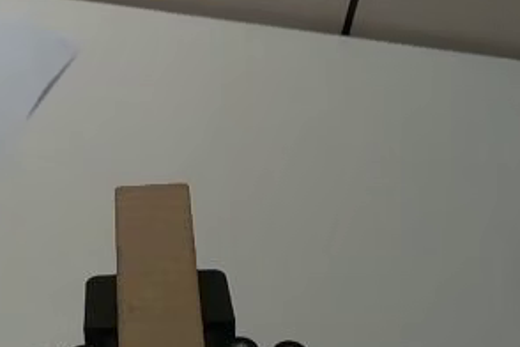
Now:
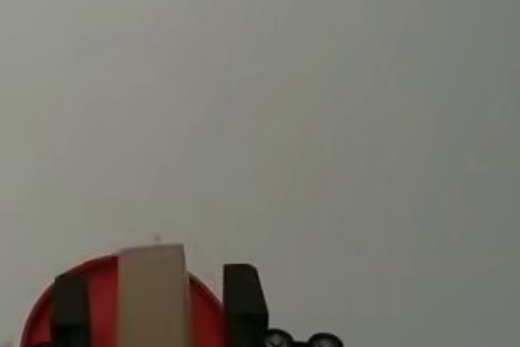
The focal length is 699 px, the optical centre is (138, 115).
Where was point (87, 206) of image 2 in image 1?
hidden
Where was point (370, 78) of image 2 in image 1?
[359, 194]
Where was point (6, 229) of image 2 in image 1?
[41, 338]
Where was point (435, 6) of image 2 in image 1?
[417, 126]
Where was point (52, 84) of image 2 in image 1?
[79, 207]
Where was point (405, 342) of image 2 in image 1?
out of view
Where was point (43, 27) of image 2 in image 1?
[71, 157]
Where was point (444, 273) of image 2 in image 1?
out of view
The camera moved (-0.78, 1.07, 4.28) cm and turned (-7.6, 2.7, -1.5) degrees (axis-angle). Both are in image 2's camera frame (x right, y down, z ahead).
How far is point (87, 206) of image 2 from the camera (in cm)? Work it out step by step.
Same point in image 1: hidden, so can't triangulate
Depth by eye ≈ 23.8 cm
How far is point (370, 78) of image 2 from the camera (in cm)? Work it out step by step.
Same point in image 1: (359, 194)
Lens distortion: small
With the camera's turn undone = (359, 194) rotated by (7.6, -2.7, 1.5) degrees = (321, 106)
Parallax in x = 321 - 370 = -49 px
Pixels from centre = 321 - 138 = 183 px
Depth = (focal length × move right - pixels from centre × move ahead) / parallax = (699 × (-0.78) - 183 × 4.28) / (-49) = (-545.22 - 783.24) / (-49) = -1328.46 / (-49) = 27.1 cm
